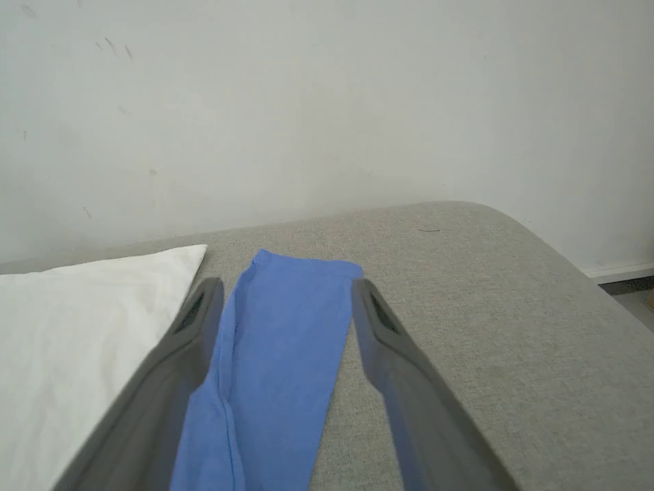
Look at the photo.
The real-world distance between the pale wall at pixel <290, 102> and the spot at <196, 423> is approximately 39.5 cm.
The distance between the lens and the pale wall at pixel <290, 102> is 44.6 cm.
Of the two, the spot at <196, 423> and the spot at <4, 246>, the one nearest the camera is the spot at <196, 423>.
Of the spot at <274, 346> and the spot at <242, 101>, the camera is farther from the spot at <242, 101>.
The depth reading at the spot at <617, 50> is 47.3 cm.
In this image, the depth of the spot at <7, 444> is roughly 17.7 cm.
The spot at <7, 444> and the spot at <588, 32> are 72.0 cm apart.
